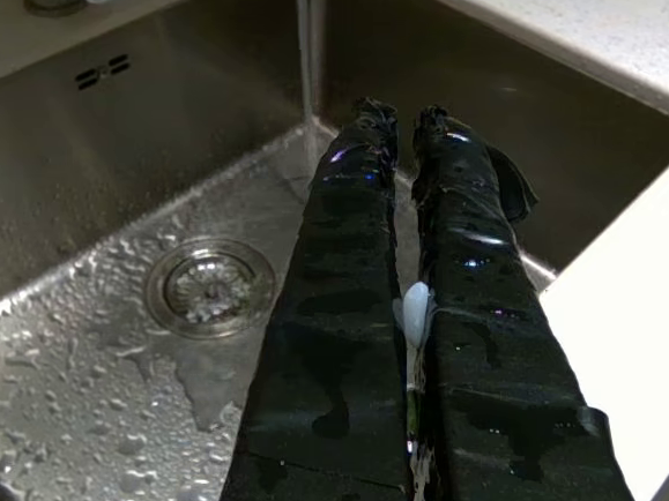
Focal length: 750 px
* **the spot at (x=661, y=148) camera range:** 0.566 m
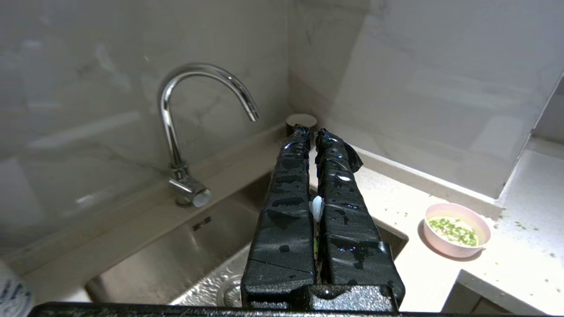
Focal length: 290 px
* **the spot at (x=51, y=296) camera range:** 0.491 m
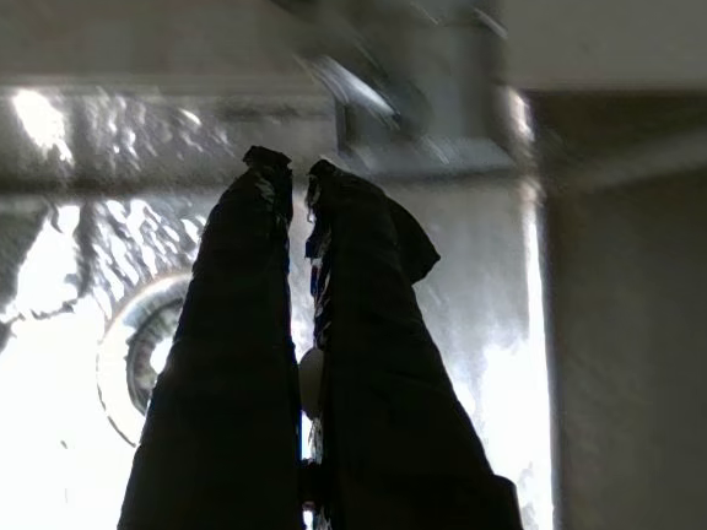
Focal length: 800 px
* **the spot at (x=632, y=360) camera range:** 0.479 m
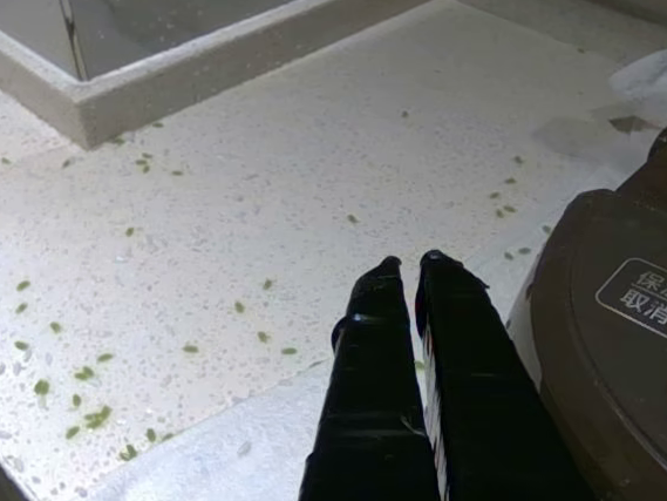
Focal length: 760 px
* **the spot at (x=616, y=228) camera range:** 0.185 m
